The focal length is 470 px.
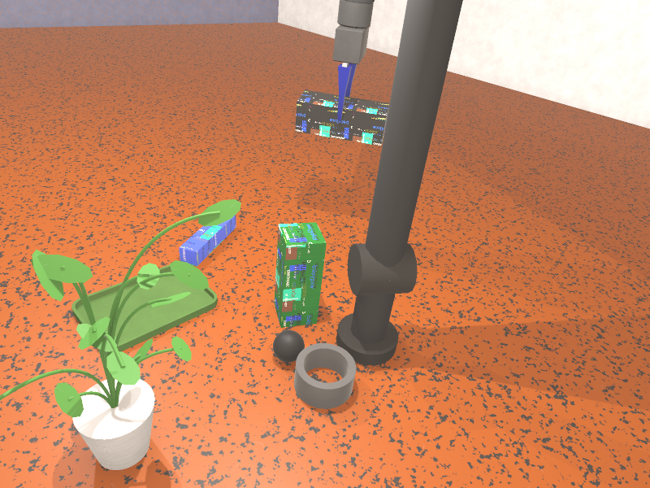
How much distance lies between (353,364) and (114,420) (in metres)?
0.370

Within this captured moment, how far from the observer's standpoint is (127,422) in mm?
608

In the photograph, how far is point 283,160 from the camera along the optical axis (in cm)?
161.1

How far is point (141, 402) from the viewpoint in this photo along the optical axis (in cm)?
63.6

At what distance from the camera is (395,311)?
0.995m

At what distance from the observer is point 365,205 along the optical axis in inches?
54.76

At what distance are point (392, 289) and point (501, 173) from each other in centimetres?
112.3

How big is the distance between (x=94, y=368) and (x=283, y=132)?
1256 mm

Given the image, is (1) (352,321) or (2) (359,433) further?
(1) (352,321)

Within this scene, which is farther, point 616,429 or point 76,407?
point 616,429

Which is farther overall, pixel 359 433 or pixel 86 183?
pixel 86 183

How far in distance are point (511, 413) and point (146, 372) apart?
2.045 ft

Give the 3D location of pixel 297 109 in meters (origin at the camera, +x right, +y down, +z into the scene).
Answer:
(-0.058, -0.287, 0.999)

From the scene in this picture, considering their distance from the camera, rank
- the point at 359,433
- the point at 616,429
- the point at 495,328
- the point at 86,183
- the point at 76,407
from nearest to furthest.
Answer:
the point at 76,407, the point at 359,433, the point at 616,429, the point at 495,328, the point at 86,183

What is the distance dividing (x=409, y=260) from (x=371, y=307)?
10.7 centimetres

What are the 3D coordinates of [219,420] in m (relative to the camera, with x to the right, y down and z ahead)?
(-0.164, 0.275, 0.728)

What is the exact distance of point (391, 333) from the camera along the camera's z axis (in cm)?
88.5

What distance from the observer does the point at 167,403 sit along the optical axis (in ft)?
2.448

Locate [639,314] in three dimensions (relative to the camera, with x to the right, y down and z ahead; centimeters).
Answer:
(72.2, 16.1, 107.3)

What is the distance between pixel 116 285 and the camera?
0.951 meters

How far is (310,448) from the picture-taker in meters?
0.704

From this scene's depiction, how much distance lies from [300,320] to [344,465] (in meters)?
0.301

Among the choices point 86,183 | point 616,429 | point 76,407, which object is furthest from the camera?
point 86,183
